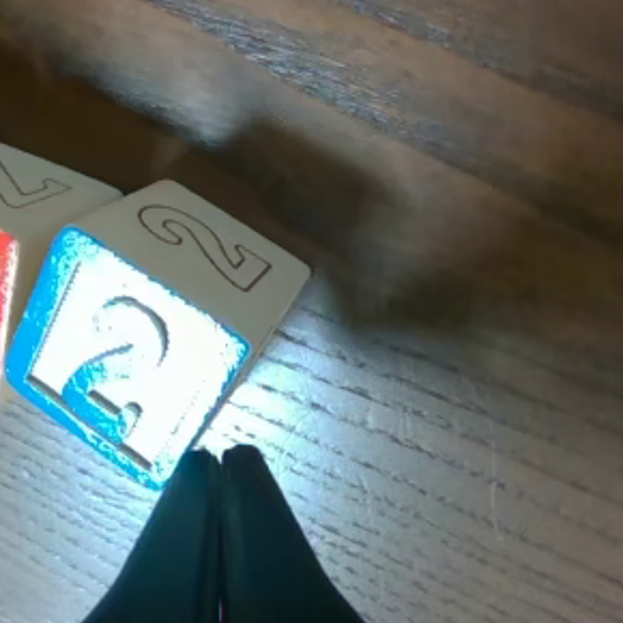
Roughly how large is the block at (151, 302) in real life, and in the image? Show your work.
Real span ≈ 4.0 cm
Opposite edges: (64, 423), (220, 210)
Span in pixels = sqrt((220 - 64)^2 + (423 - 210)^2) = 264 px
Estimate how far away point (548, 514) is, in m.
0.109
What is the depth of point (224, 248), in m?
0.103
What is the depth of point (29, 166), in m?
0.116
